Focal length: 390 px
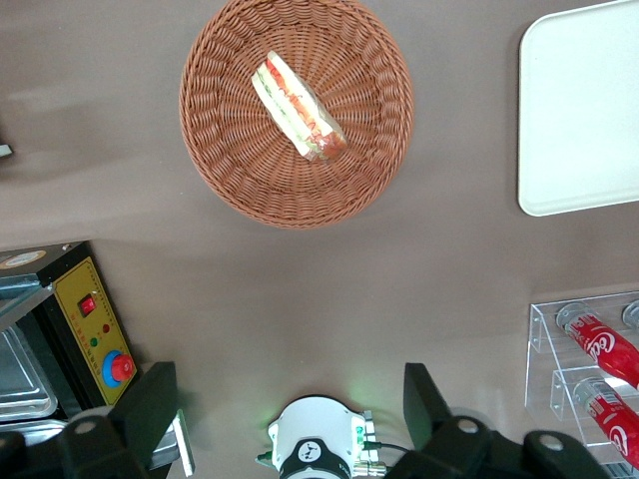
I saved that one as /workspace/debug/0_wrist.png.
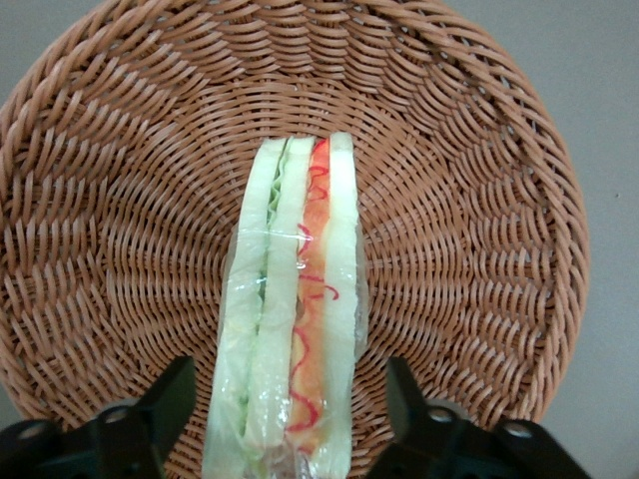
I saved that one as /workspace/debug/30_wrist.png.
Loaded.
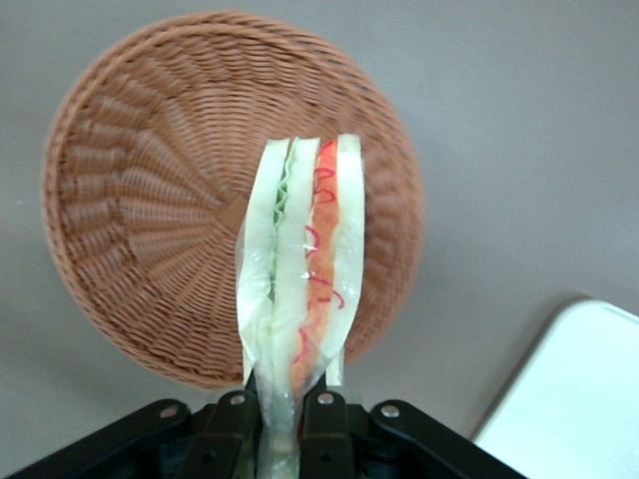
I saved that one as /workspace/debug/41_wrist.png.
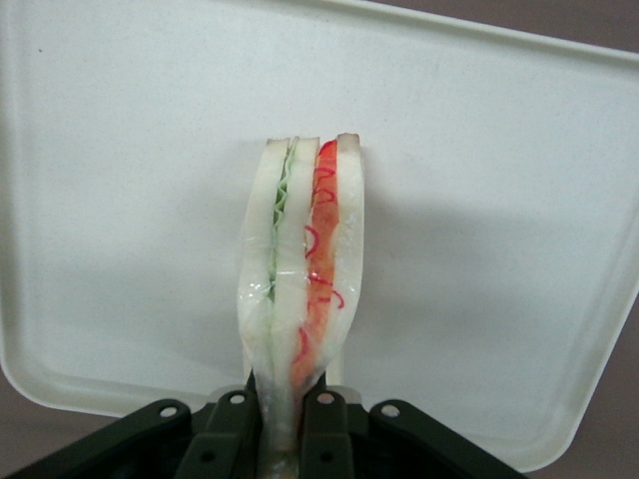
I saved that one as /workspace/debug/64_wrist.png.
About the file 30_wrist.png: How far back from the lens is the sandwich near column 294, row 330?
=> That's 13.5 centimeters.
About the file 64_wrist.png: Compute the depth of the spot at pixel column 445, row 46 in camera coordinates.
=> 20.1 centimeters or so.
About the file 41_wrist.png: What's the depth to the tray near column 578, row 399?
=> I'd say 37.3 centimeters.
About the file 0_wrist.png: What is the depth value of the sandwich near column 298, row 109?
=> Looks like 43.6 centimeters.
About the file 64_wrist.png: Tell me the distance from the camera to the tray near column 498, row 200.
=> 22.4 centimeters, roughly.
